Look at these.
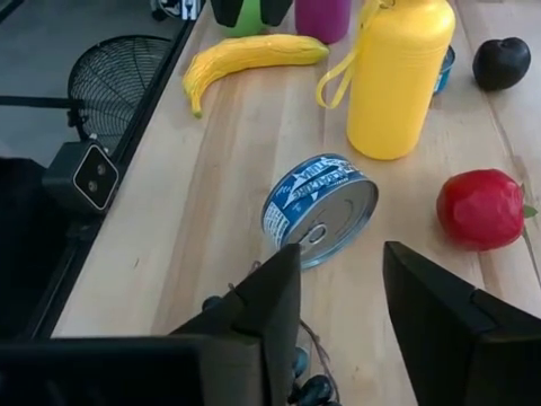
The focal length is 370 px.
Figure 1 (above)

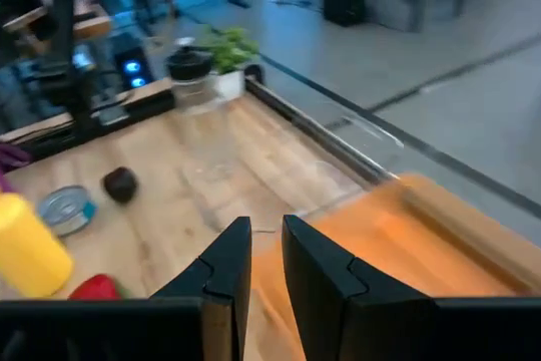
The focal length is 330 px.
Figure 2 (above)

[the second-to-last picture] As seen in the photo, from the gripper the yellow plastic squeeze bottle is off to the right.
